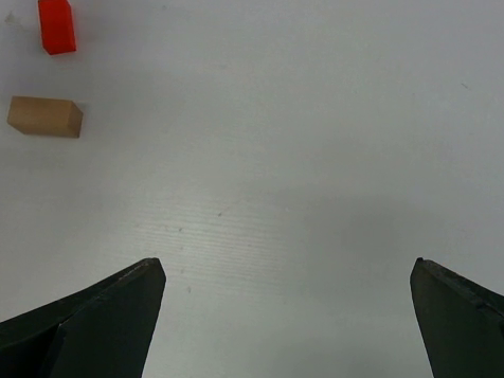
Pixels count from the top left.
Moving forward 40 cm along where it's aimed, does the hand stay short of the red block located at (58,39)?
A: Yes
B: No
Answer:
B
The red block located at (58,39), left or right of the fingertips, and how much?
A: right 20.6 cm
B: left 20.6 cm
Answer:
B
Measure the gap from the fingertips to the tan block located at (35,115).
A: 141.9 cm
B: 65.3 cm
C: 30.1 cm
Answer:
C
